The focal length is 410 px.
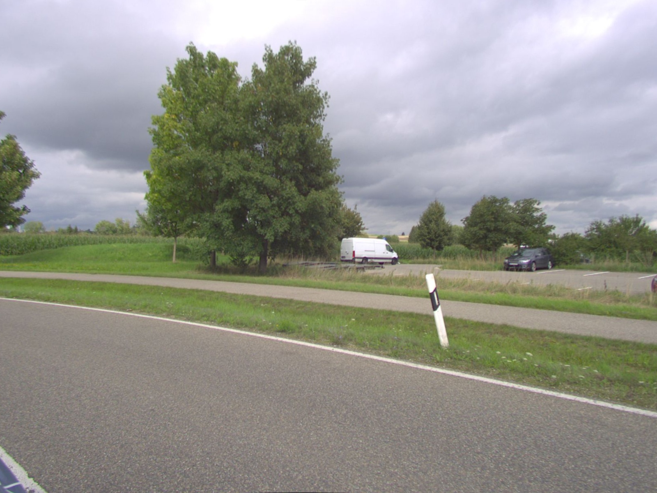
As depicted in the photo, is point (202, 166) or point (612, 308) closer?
point (612, 308)

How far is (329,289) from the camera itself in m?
14.1

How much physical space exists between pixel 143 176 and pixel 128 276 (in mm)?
5578

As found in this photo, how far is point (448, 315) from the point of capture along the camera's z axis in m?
8.65

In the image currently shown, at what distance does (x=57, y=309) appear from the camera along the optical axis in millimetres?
9100

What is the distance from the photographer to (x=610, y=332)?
739cm

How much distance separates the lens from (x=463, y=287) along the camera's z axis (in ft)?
47.6

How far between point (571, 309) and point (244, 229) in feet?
44.0

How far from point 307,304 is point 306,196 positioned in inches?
368

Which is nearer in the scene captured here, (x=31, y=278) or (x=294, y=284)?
(x=294, y=284)

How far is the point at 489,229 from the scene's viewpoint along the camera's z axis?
102 ft

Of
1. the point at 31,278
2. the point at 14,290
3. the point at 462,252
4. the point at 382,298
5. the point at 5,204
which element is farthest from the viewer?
the point at 462,252

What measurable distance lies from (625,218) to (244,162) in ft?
146

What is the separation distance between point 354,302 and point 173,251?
2697 centimetres

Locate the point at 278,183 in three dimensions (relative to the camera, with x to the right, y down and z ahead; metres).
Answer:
(-2.11, -2.59, 17.12)

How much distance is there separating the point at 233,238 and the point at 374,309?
10002 mm

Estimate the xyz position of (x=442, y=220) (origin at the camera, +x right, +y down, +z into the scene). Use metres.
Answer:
(13.20, -2.93, 48.78)

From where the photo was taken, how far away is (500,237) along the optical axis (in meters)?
30.0

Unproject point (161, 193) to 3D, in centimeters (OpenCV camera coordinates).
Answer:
(-875, -271, 2099)

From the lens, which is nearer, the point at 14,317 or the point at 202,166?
the point at 14,317

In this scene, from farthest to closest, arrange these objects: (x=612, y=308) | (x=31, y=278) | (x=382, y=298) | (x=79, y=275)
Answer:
(x=79, y=275)
(x=31, y=278)
(x=382, y=298)
(x=612, y=308)

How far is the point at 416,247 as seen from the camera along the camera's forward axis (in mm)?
58673

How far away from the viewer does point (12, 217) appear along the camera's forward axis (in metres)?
25.6
